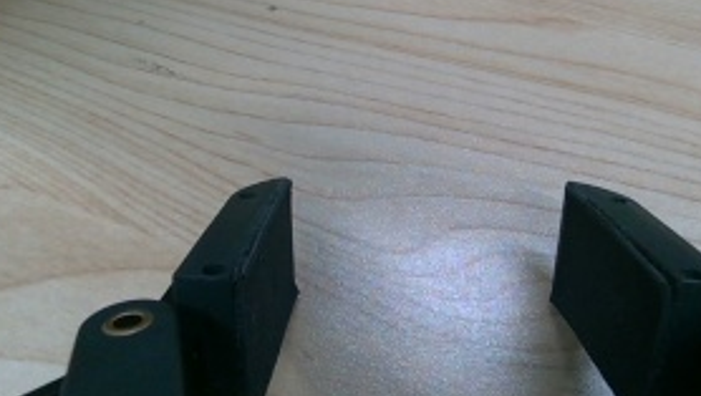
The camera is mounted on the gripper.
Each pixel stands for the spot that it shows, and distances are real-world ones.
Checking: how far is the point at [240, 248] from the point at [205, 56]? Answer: 85 millimeters
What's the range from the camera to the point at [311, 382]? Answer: 101 millimeters
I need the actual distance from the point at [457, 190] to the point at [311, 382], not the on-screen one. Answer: 50 millimeters
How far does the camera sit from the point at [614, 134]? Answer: 125 millimeters
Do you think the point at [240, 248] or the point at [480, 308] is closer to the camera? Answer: the point at [240, 248]
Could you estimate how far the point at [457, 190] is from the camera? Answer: 119 millimeters
